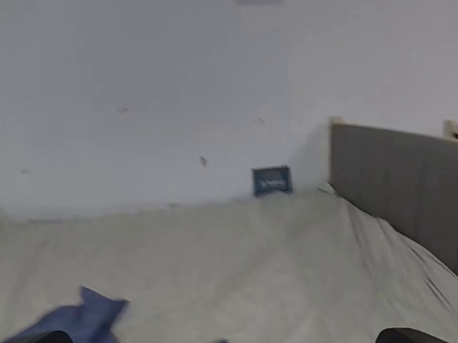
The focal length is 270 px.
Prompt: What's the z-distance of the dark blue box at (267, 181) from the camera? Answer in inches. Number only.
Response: 49.8

